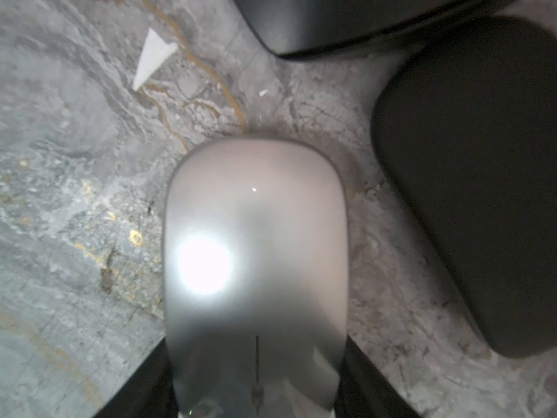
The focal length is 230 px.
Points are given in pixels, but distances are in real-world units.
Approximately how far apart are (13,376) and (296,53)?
16.2 cm

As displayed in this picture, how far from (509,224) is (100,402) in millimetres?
168

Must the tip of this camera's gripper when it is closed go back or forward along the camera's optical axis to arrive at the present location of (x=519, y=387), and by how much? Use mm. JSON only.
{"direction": "forward", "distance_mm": 24}

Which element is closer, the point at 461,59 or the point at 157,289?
the point at 461,59

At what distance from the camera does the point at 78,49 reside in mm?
69

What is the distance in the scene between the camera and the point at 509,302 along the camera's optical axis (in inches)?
3.29

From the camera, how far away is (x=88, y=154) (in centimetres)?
7.6

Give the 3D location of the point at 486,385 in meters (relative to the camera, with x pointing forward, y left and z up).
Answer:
(0.117, -0.095, -0.075)

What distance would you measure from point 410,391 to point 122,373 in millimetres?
129

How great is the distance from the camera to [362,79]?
0.08 metres

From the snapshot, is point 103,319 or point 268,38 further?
point 103,319

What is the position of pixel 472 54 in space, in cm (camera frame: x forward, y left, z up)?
(6.8, -5.2, 3.9)

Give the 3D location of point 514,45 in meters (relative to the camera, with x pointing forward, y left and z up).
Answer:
(0.068, -0.063, 0.041)

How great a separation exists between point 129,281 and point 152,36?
82 mm

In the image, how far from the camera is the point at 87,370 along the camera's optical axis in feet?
0.31

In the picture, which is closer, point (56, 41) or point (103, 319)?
point (56, 41)

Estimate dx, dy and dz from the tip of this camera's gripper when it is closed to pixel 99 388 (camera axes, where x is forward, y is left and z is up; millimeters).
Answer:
(1, 71, -24)

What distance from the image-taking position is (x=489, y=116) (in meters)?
0.07

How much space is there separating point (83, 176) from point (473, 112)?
0.412 ft

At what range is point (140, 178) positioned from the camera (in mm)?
80

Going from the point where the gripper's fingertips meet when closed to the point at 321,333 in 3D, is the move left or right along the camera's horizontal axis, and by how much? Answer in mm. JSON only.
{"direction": "right", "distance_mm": 20}

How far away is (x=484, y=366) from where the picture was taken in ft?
0.38

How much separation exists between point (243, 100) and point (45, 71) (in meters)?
0.07

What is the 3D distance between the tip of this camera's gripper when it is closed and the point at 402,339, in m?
0.06

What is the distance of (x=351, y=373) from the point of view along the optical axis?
0.07 m
